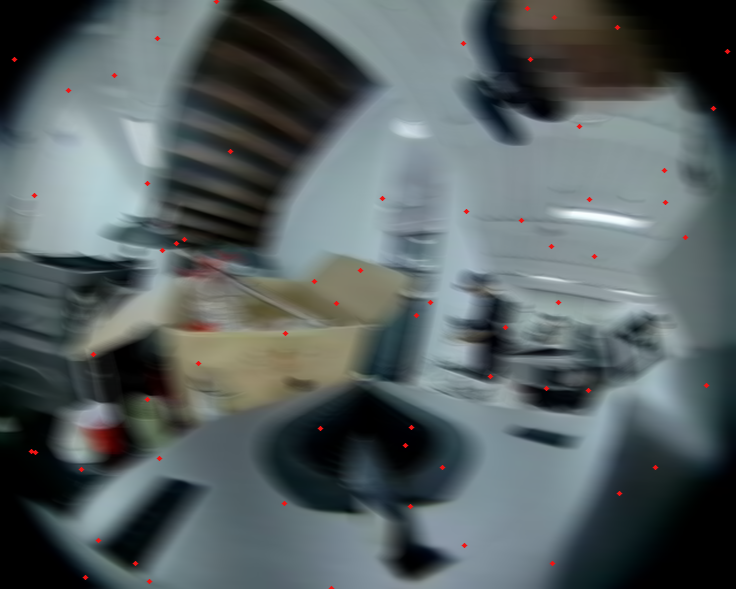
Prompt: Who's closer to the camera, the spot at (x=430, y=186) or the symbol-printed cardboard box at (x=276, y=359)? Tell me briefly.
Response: The symbol-printed cardboard box at (x=276, y=359) is in front.

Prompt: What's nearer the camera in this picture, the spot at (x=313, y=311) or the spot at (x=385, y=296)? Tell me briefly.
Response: The spot at (x=385, y=296), it seems.

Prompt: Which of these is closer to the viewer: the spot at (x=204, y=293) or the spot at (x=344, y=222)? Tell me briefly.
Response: The spot at (x=204, y=293) is nearer.

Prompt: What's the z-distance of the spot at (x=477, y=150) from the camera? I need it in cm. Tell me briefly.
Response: Its depth is about 131.4 centimetres.

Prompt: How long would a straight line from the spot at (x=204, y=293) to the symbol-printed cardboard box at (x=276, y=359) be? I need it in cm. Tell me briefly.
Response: Around 37.5 centimetres.

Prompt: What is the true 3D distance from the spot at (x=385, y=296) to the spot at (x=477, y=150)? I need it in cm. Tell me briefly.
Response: Just about 197.8 centimetres.

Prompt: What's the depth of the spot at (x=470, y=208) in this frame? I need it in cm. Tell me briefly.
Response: 219.1 centimetres or so.

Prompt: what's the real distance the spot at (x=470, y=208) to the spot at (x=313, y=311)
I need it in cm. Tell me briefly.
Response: About 263.0 centimetres, straight-line.

